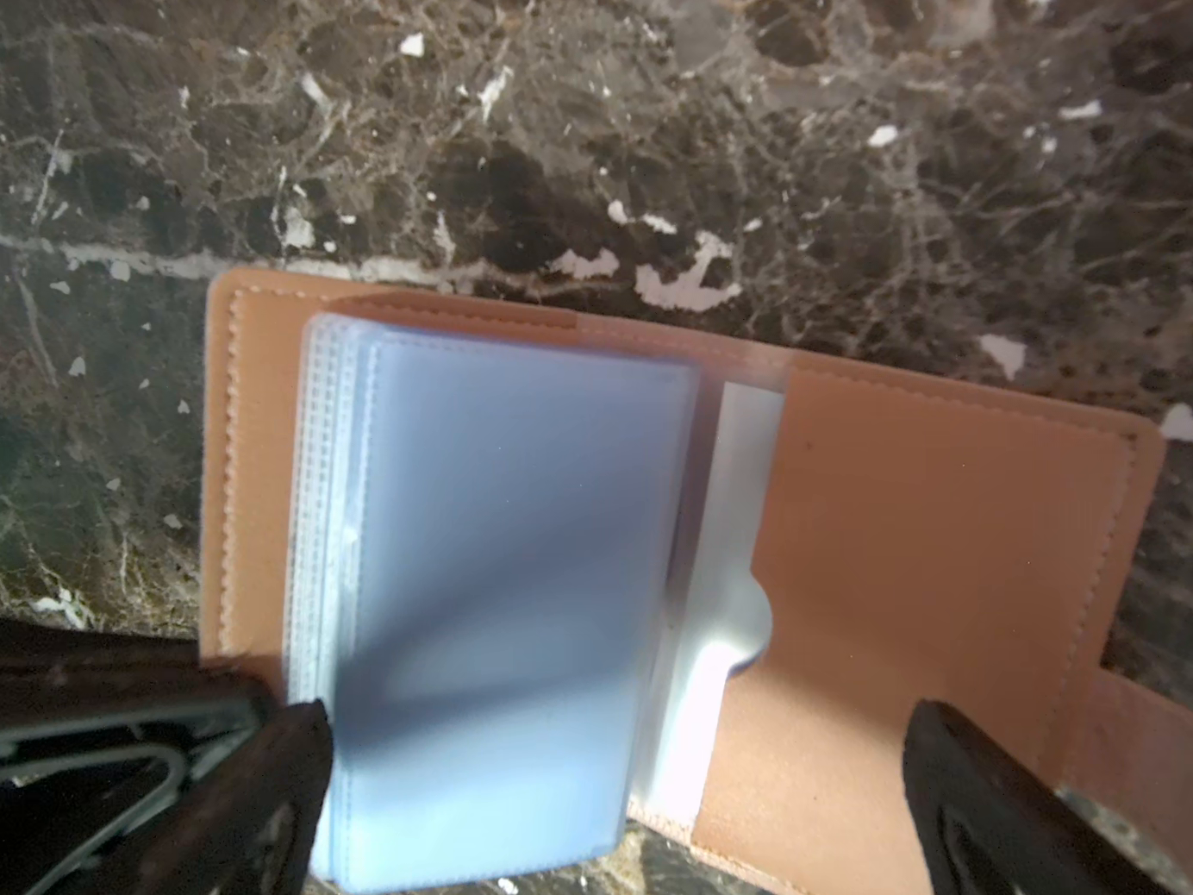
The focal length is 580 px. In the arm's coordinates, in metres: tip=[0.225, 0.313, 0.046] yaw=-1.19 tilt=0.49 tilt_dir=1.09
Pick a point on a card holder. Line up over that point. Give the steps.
Card holder: pixel (912, 531)
Spot straight below the gripper: (644, 675)
Offset right in the picture: about 0.046 m
Offset up in the picture: about 0.029 m
Picture right, in the arm's axes = (cos(yaw), sin(yaw)) = (cos(-1.19), sin(-1.19)) = (0.372, -0.928)
Picture up, in the arm's axes = (-sin(yaw), cos(yaw)) = (0.928, 0.372)
Move = offset right * picture right + offset up * picture up = 0.046 * (0.372, -0.928) + 0.029 * (0.928, 0.372) = (0.044, -0.032) m
Goal = tip + move = (0.225, 0.313) + (0.044, -0.032) = (0.269, 0.281) m
Distance to move = sqrt(0.044^2 + (-0.032)^2) = 0.054 m
Lined up before moving (within 0.02 m)? 0.054 >= 0.02, so no
